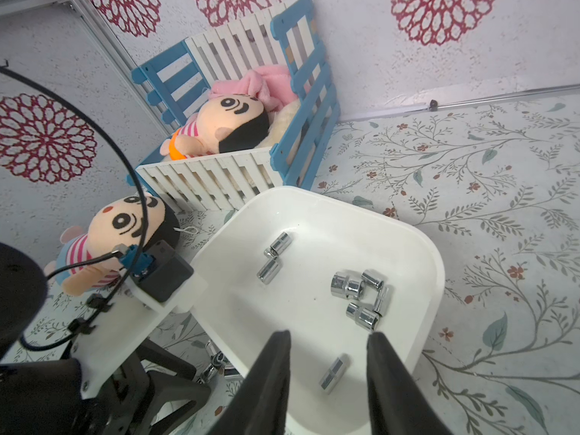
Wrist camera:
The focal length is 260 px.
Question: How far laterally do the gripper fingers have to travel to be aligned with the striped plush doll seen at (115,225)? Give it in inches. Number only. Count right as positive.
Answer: -11.4

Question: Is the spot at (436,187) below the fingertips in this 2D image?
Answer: no

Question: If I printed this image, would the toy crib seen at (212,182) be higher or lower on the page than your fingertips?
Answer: higher

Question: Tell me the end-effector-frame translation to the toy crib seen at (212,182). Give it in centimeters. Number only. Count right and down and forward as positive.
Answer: [-18.6, 6.8, 31.6]

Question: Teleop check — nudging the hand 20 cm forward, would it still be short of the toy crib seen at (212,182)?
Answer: yes

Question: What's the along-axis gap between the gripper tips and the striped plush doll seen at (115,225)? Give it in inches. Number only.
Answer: 9.1

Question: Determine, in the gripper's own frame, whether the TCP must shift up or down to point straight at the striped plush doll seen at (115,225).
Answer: down

